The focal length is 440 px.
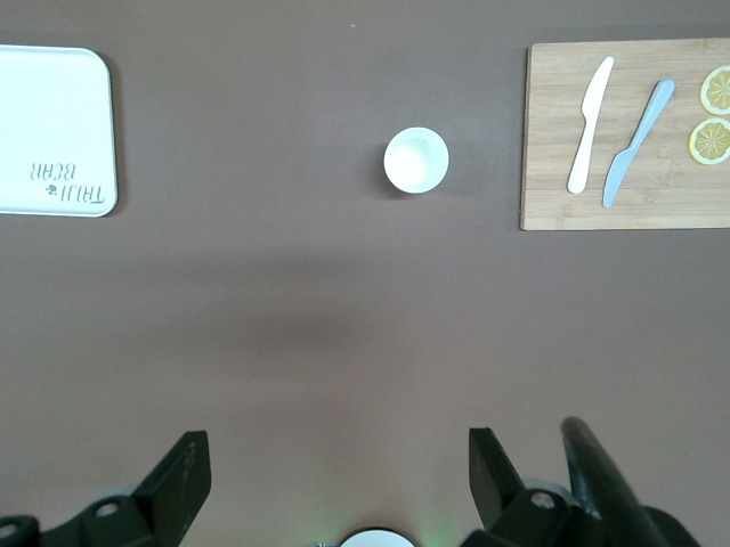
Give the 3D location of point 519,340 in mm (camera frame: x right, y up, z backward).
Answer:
(220, -94, -638)

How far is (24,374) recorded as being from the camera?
2.190 feet

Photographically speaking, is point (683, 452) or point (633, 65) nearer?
point (633, 65)

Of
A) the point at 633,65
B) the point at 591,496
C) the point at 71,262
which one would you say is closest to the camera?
the point at 591,496

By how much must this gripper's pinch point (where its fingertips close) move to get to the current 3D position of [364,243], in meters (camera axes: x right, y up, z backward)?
(0.006, 0.105, -0.455)

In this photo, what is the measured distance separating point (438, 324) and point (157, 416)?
0.451m

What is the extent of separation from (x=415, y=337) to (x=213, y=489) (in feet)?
1.322

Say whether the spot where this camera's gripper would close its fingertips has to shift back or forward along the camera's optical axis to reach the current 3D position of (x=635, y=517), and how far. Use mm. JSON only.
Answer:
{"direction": "back", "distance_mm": 70}

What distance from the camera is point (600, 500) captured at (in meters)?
0.106

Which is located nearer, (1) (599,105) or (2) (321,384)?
(1) (599,105)

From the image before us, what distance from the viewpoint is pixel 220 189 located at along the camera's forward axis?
61.1 cm

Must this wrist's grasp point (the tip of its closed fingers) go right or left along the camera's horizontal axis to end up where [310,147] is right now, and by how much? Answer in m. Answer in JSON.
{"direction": "left", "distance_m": 0.066}

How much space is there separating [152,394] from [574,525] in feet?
2.272

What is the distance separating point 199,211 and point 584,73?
546 millimetres

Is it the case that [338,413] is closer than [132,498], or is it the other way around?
[132,498]

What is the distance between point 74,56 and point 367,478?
2.386 feet

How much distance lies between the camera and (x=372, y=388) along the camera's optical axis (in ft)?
2.154

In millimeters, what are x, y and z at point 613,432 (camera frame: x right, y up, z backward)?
(370, -237, -659)

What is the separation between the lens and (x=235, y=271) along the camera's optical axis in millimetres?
631

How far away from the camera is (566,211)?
23.41 inches

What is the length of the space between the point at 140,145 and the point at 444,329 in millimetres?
497

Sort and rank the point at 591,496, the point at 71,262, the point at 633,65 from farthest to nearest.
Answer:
the point at 71,262 → the point at 633,65 → the point at 591,496

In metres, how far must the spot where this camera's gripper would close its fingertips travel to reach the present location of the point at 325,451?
0.558

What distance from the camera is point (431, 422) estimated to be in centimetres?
66.4

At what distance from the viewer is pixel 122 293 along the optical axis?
0.641 metres

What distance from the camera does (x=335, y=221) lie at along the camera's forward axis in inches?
24.21

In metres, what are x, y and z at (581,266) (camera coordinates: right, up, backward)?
(0.299, 0.013, -0.616)
